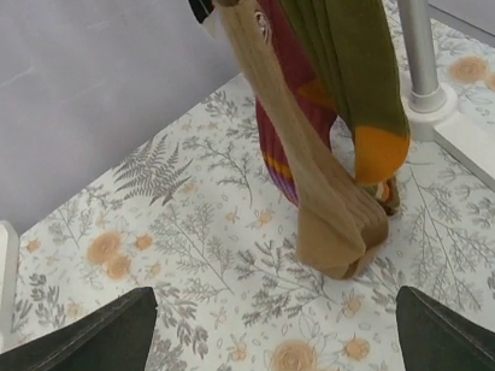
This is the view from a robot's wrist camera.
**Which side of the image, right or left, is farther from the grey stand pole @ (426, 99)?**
left

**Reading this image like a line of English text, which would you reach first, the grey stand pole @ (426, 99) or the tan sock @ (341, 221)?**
the tan sock

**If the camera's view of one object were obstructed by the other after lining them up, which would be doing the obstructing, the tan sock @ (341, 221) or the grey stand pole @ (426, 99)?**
the tan sock

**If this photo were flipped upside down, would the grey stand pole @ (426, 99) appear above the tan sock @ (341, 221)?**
no

